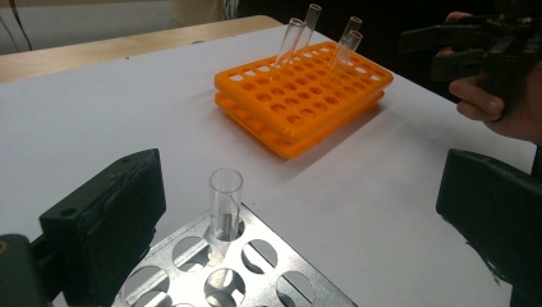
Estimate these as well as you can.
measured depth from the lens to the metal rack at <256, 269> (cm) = 13.7
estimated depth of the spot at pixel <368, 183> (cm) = 30.4
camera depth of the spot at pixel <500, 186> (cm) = 7.3
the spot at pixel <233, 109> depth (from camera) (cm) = 31.2
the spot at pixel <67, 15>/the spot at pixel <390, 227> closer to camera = spot at pixel <390, 227>
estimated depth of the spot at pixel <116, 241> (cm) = 6.5
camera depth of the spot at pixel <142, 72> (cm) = 36.7
